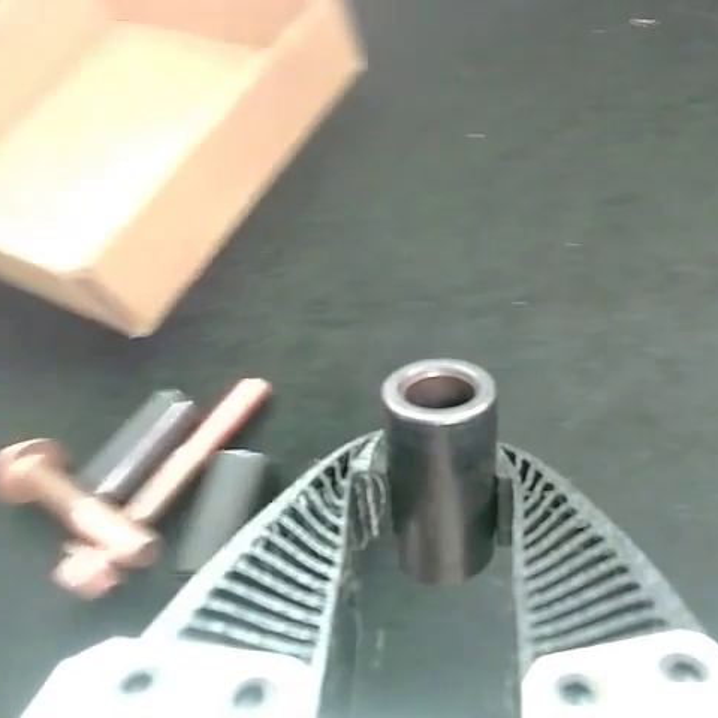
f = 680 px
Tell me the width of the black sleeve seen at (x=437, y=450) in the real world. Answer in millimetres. Around 18mm across.
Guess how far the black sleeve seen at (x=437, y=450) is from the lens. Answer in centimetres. It's about 10.6cm away.
